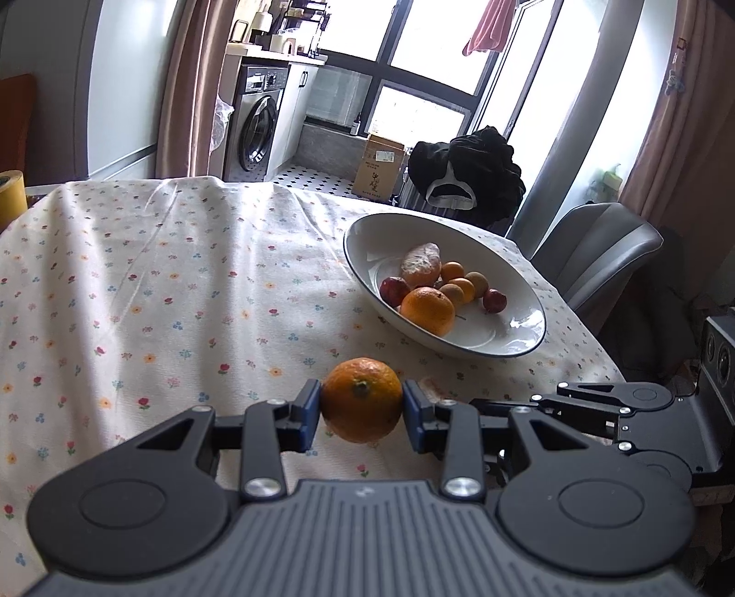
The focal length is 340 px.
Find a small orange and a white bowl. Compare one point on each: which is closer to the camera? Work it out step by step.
Small orange: at (361, 397), depth ~ 12.7 cm
White bowl: at (379, 239), depth ~ 33.7 cm
Comparison: 12.7 < 33.7
Closer to the camera: small orange
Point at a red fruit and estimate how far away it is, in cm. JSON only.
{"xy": [494, 299], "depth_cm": 31.8}
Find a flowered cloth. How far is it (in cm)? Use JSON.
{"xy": [146, 301], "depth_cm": 21.4}
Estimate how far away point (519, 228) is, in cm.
124.2
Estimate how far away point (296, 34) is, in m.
1.914
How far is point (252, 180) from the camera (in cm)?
180.9
